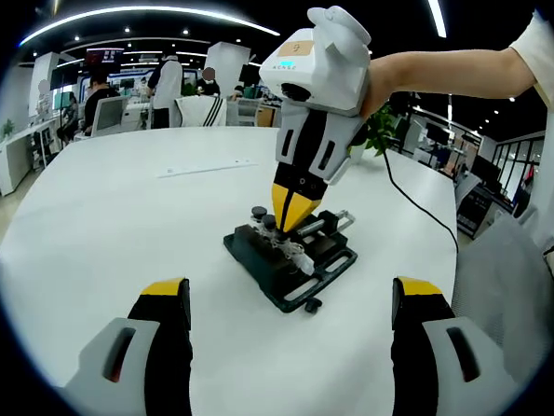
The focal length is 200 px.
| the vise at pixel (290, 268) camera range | 20cm |
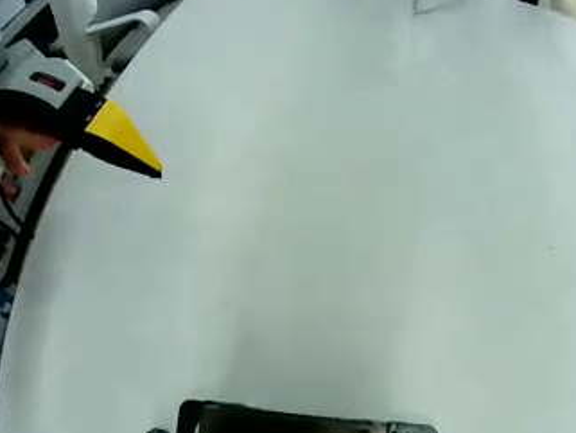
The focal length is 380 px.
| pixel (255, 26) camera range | 38cm |
